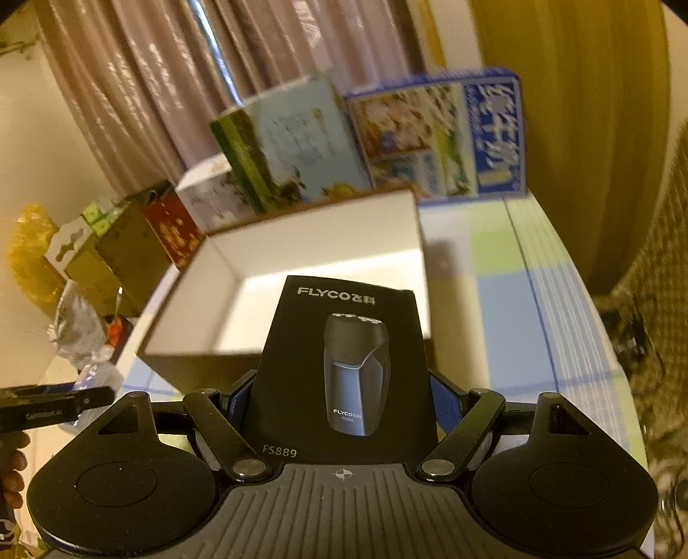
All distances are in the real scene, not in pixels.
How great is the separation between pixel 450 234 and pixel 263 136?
0.332m

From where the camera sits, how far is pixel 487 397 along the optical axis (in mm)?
87

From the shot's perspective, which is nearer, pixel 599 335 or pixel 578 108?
pixel 599 335

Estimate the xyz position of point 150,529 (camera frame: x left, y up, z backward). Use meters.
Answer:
(0.031, -0.038, -0.035)

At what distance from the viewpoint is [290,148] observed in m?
0.460

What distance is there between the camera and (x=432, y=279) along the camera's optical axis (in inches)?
17.04

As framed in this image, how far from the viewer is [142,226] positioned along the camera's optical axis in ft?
4.016

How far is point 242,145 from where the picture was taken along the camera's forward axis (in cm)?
45.6

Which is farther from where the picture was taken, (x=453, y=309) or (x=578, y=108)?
(x=578, y=108)

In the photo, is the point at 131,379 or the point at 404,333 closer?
the point at 404,333

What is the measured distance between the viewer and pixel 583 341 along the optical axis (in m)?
0.294

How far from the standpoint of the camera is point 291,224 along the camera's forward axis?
0.461 m

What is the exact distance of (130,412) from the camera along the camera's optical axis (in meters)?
0.070

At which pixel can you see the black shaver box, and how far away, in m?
(344,370), 0.118 m

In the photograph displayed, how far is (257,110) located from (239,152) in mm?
80

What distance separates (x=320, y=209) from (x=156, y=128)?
1.376 m

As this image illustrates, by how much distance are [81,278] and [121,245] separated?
0.227 m

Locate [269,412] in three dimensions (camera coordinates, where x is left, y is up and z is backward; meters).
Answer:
(0.026, -0.041, -0.106)
